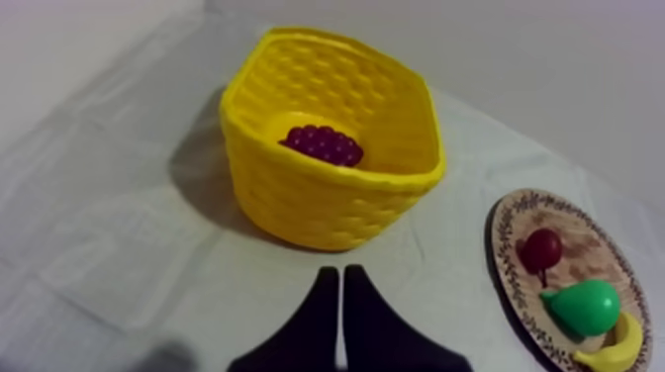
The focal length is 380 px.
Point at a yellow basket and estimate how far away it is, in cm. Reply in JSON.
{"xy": [327, 202], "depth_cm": 28.7}
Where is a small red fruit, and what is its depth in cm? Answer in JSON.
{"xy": [540, 250], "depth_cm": 39.4}
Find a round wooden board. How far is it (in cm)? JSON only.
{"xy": [584, 238], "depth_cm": 48.3}
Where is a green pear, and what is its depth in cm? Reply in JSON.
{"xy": [584, 307], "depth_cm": 33.2}
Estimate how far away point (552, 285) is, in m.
0.400
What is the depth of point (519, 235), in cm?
43.8
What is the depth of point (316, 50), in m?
0.429
